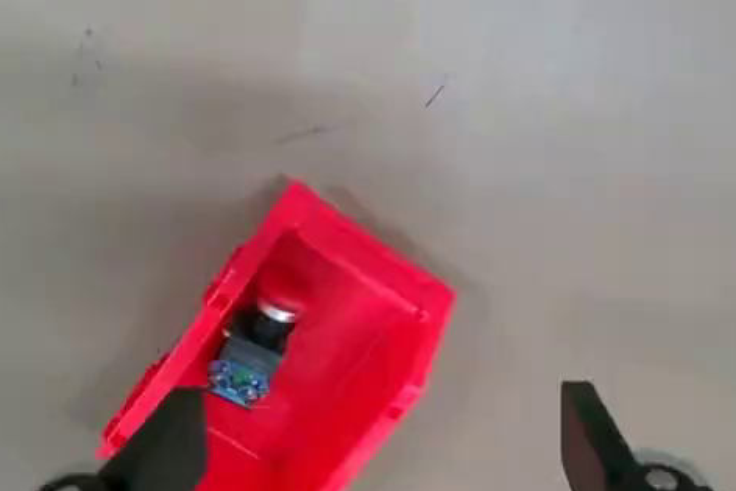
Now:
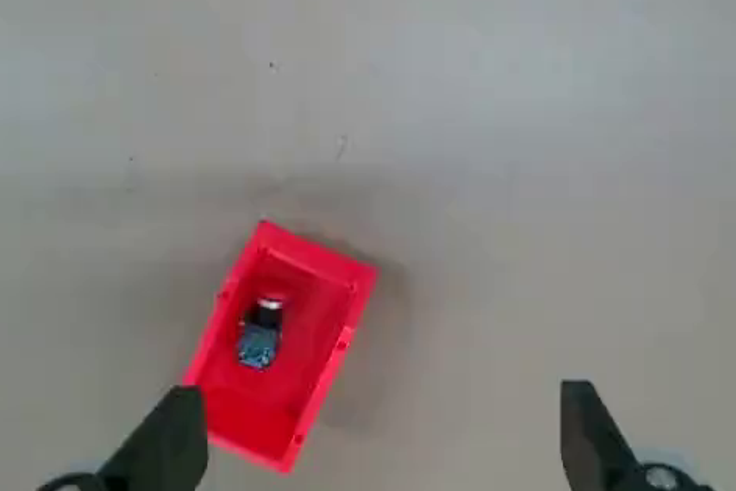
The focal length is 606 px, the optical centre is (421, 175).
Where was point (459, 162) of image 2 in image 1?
[600, 156]
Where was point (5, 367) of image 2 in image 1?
out of view
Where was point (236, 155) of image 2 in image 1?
[268, 70]
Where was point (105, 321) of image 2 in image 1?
[5, 284]
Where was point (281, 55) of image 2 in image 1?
out of view
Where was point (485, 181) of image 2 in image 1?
[629, 191]
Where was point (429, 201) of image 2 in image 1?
[543, 204]
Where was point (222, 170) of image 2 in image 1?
[240, 90]
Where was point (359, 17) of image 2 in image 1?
out of view
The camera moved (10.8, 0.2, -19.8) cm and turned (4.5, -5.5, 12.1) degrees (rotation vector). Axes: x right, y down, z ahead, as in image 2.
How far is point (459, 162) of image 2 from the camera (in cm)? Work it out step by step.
In image 1: (600, 156)
Lens distortion: small
Without the rotation = (600, 156) rotated by (-4.5, 5.5, -12.1) degrees = (661, 159)
Shift in x = 661 − 459 = 202 px
Pixels from centre = 661 − 421 = 240 px
Depth = (focal length × move right − pixels from centre × move ahead) / shift = (606 × 10.8 − 240 × (-19.8)) / 202 = (6544.8 − (-4752)) / 202 = 11296.8 / 202 = 55.9 cm
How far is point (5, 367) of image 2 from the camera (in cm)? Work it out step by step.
In image 1: out of view, so can't triangulate
Estimated depth ≈ 57.8 cm
